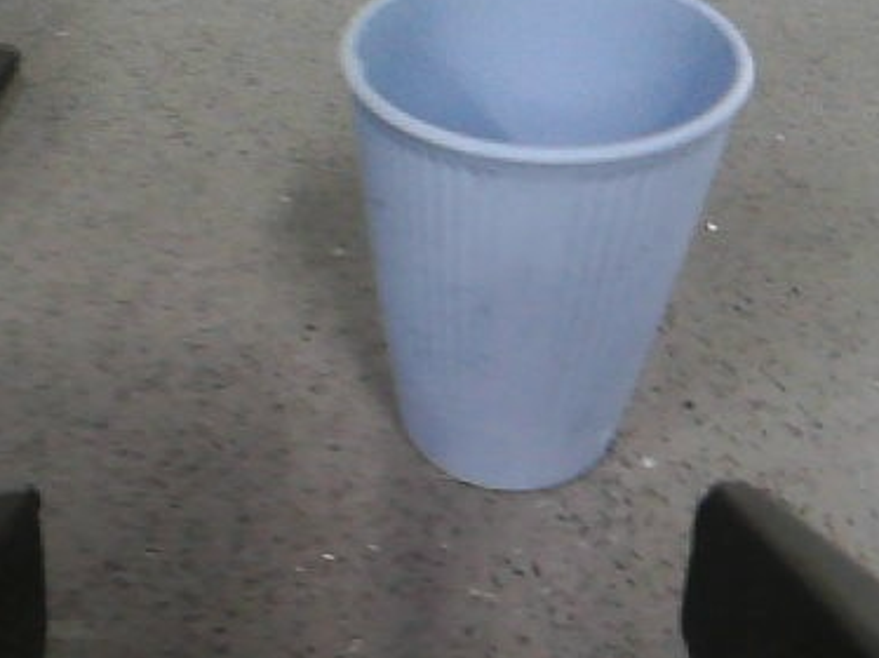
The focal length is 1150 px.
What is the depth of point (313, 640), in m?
0.25
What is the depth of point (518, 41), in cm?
26.4
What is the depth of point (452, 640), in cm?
24.6
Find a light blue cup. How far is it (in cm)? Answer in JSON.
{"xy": [546, 106], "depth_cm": 27.0}
